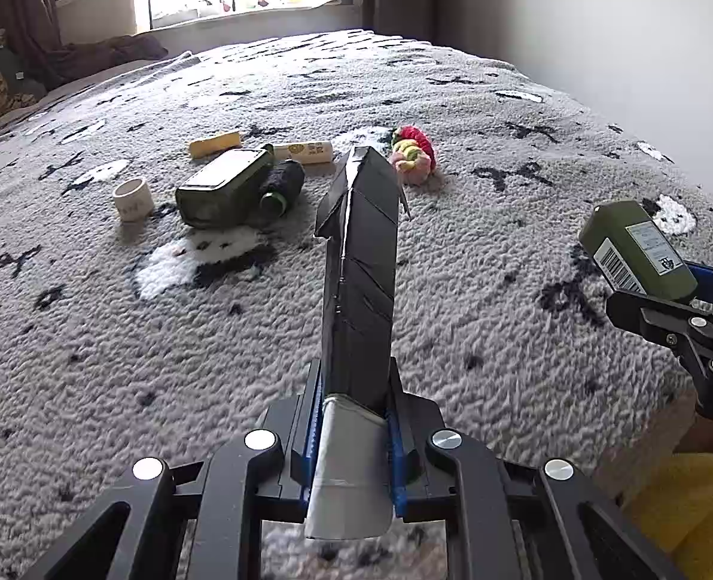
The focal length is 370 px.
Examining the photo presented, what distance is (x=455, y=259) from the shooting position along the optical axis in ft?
0.724

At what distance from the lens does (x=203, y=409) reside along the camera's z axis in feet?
0.497

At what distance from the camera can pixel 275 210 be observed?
0.815 ft

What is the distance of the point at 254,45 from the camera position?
3.287 ft

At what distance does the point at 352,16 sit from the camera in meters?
1.387

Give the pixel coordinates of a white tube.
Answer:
(304, 152)

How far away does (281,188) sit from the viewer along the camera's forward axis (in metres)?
0.246

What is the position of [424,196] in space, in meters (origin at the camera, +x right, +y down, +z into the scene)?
(0.052, -0.072, 0.274)

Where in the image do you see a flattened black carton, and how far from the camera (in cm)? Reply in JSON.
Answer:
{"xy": [362, 275], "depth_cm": 10.2}

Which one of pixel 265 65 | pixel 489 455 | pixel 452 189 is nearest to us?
pixel 489 455

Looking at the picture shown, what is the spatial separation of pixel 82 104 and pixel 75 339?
33.35 inches

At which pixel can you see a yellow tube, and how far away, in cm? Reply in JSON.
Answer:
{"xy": [215, 145], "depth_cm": 34.2}

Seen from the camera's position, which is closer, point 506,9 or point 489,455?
point 489,455

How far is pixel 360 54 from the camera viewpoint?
67.2cm

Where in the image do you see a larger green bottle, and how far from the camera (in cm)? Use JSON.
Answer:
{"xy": [223, 185], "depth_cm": 23.2}

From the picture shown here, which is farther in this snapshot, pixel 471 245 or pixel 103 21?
pixel 103 21

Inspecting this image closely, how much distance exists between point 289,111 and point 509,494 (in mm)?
463

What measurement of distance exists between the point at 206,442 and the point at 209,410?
16 mm

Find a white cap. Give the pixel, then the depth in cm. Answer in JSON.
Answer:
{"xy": [133, 199], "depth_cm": 25.3}

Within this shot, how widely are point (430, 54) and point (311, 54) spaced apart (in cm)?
26.3

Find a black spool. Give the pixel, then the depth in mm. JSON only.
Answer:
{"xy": [283, 185], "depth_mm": 247}

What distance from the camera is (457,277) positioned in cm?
20.8

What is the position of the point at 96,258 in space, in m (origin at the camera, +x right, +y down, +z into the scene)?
(-0.198, -0.022, 0.229)
